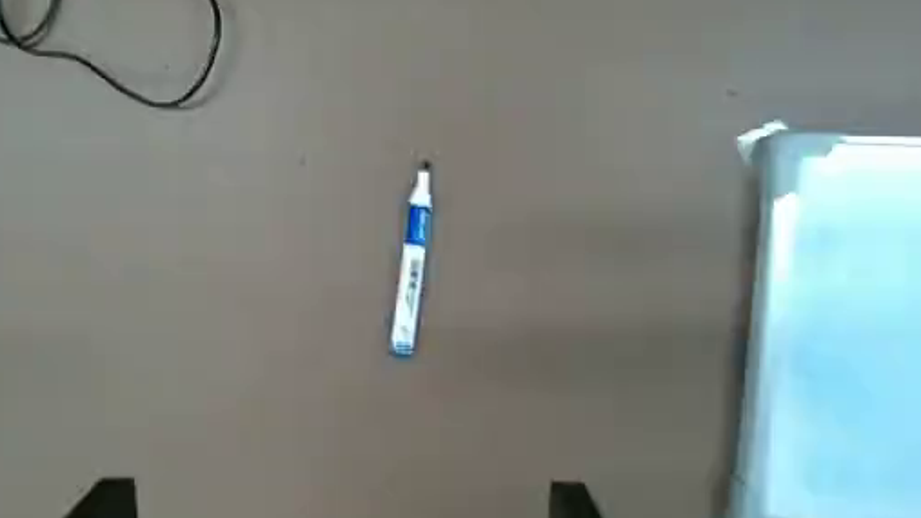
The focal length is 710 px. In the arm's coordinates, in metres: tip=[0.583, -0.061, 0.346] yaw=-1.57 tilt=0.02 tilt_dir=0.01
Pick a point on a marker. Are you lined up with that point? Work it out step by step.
Marker: pixel (411, 275)
Where the gripper would land: (381, 282)
Offset right in the image ≈ 0.021 m
Offset up in the image ≈ 0.006 m
Image right, in the arm's axes = (cos(yaw), sin(yaw)) = (cos(-1.57), sin(-1.57)) = (0.001, -1.000)
Image up, in the arm's axes = (-sin(yaw), cos(yaw)) = (1.000, 0.001)
Move = offset right × image right + offset up × image up = 0.021 × (0.001, -1.000) + 0.006 × (1.000, 0.001) = (0.006, -0.021) m
Goal = tip + move = (0.583, -0.061) + (0.006, -0.021) = (0.589, -0.082) m
Length of the move = √(0.006² + (-0.021)²) = 0.022 m
Lined up (within 0.02 m)? 0.022 ≥ 0.02, so no
